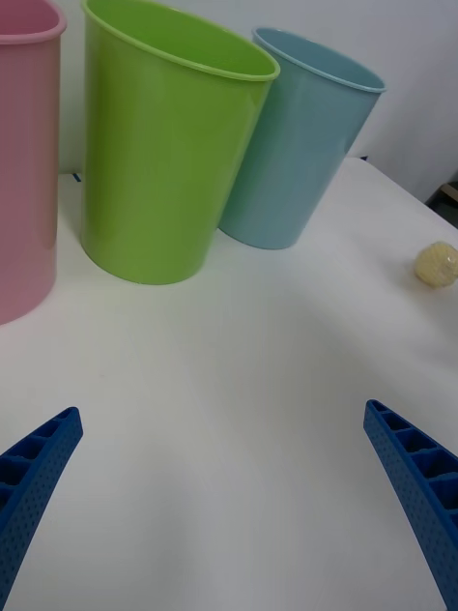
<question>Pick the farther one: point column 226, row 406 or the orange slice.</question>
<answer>There isn't an orange slice in this view.</answer>
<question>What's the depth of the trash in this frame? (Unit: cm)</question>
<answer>Maybe 54.7 centimetres.</answer>
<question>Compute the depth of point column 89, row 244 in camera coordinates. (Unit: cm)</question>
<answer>38.2 centimetres.</answer>
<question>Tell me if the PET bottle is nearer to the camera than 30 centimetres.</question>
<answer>I can't spot any PET bottle.</answer>
